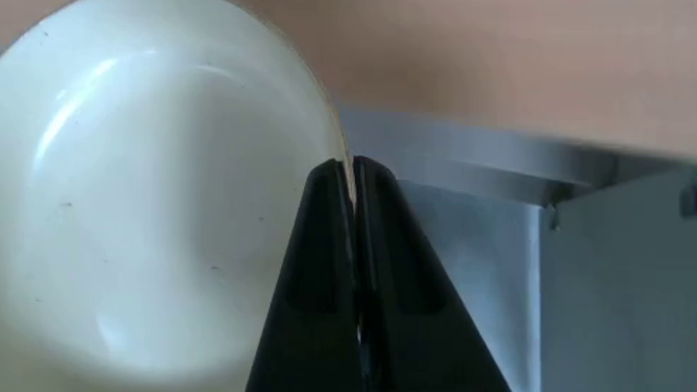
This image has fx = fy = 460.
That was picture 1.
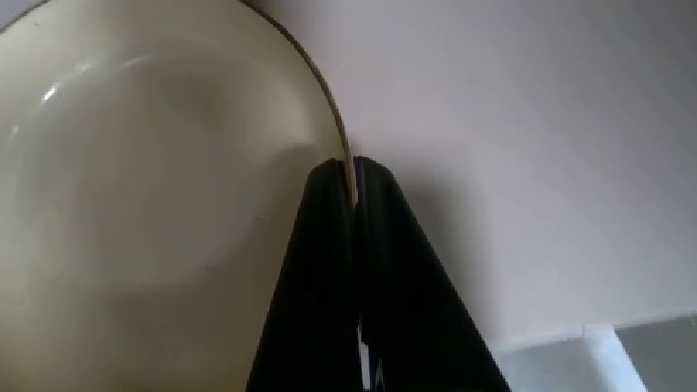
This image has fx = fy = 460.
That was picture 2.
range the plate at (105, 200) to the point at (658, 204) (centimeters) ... 17
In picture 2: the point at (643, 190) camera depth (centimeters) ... 14
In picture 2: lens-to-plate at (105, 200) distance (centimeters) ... 15
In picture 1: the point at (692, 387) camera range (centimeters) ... 32
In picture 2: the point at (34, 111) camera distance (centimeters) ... 16
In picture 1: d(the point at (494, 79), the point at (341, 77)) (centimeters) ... 7
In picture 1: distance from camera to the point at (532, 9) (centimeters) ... 22
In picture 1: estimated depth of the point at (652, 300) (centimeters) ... 39
